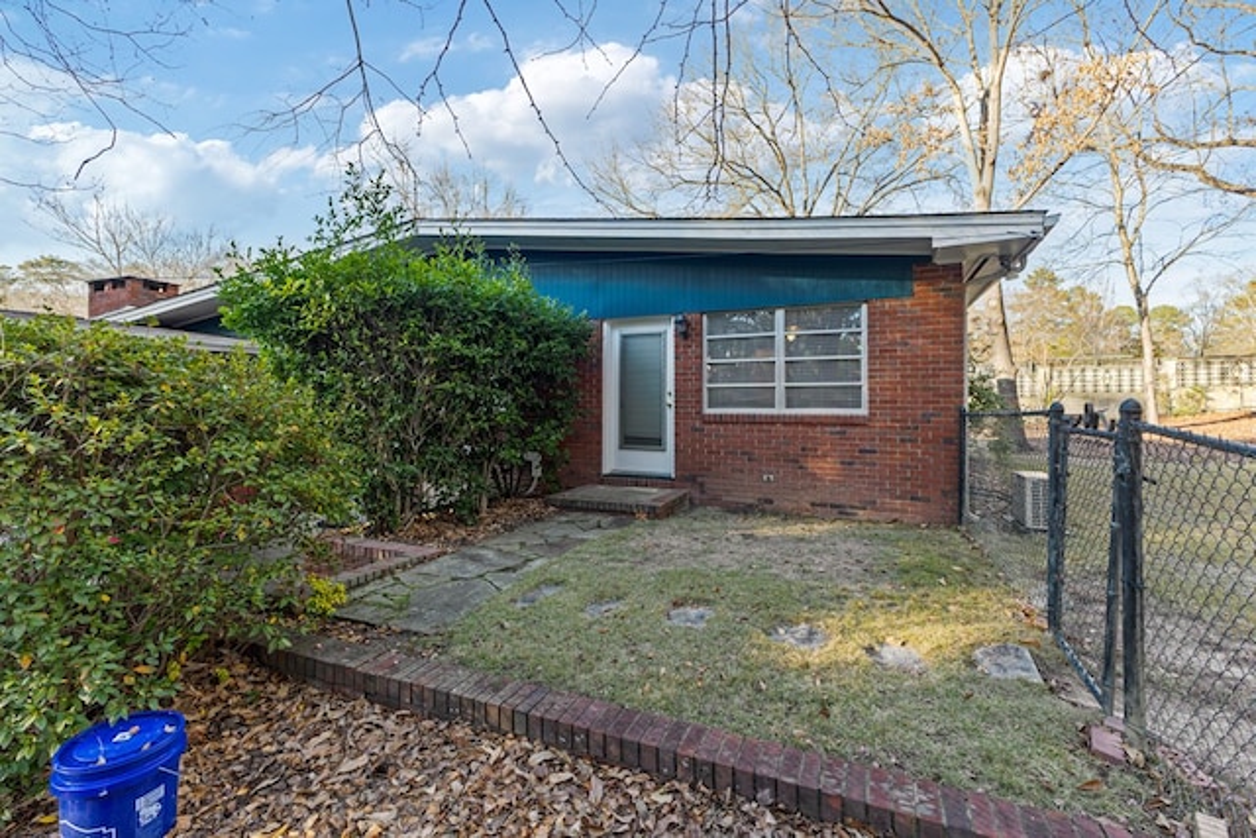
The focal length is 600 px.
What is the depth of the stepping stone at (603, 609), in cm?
329.9
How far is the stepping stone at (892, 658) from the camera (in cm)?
269.1
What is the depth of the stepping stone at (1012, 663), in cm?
265.1
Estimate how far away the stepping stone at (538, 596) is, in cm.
355.1
